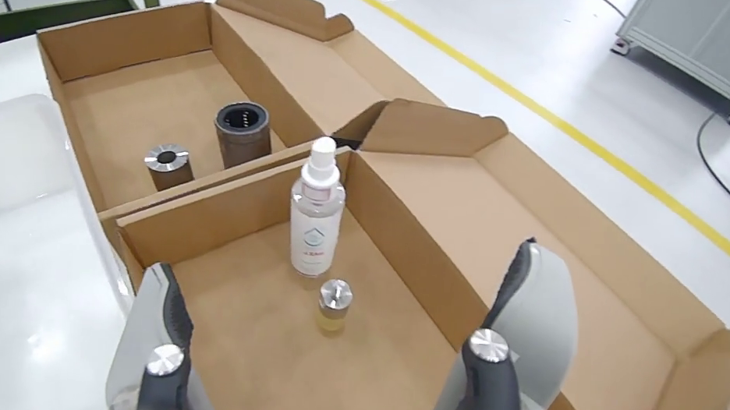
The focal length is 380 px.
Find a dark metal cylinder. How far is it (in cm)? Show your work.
Position in the image: (239, 133)
Opposite edges: (218, 138), (269, 128)
Span in the image = sqrt((269 - 218)**2 + (138 - 128)**2) = 52 px
Physical span ~ 4.8 cm
Depth = focal length * physical span / span in the image = 380 * 4.8 / 52 = 35.1 cm
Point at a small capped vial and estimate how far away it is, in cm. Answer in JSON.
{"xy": [334, 308], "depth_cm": 28.6}
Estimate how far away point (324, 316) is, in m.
0.303
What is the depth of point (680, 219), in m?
1.422
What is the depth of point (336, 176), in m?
0.263
